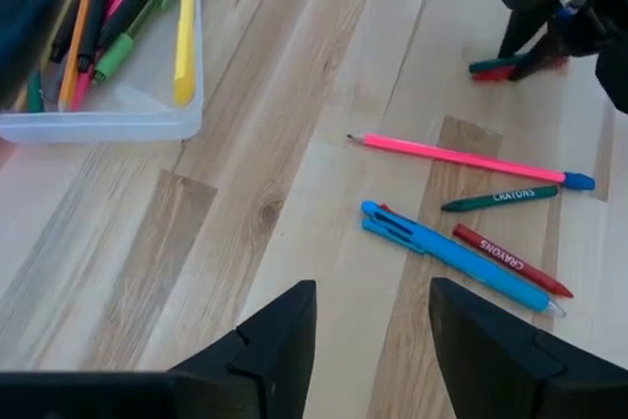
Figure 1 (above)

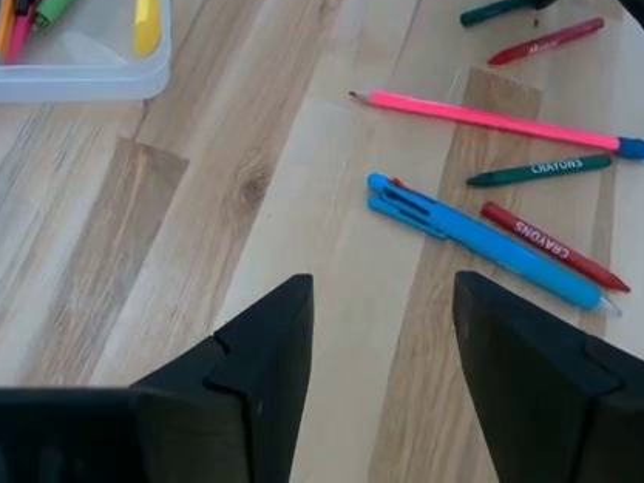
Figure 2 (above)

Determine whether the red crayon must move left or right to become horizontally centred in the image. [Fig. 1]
Left

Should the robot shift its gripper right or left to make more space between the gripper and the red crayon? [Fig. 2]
Left

